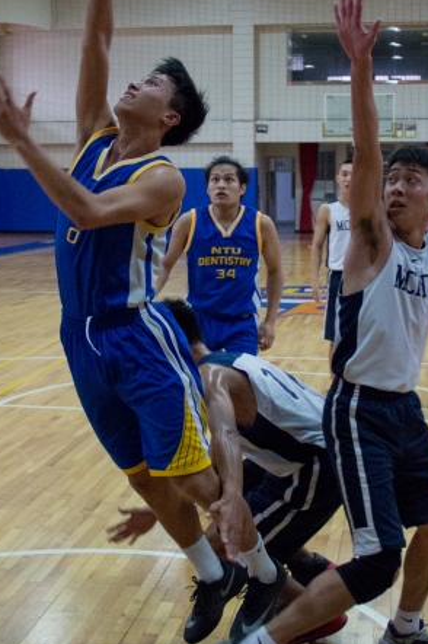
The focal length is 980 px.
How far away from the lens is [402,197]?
3.04 m

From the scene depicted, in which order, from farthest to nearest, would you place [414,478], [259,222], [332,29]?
1. [332,29]
2. [259,222]
3. [414,478]

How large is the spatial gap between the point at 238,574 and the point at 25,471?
2409 millimetres

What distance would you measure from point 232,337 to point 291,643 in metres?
2.22

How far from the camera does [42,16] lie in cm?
2407

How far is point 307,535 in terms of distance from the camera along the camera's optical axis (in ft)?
11.2

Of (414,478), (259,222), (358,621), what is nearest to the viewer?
(414,478)

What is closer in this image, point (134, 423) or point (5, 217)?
point (134, 423)

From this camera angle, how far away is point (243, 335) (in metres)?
5.34

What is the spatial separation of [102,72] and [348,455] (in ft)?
5.06

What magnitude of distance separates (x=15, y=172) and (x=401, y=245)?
24.1 meters

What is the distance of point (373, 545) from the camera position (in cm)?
282

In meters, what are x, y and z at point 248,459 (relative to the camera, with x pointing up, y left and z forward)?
(-0.52, -0.13, 3.76)

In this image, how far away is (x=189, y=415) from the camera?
3036 mm

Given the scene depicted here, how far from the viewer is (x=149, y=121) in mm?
3201

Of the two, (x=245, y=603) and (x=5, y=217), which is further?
(x=5, y=217)

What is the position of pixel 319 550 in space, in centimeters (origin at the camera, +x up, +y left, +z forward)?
(-97, -45, 424)

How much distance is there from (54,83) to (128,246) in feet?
75.6

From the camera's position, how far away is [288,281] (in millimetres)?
14858

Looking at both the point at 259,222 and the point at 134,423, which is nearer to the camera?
the point at 134,423

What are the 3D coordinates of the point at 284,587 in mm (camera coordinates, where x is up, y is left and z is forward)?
(-935, -248, 3511)

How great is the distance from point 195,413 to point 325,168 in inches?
931

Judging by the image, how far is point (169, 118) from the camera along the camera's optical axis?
3.26 meters
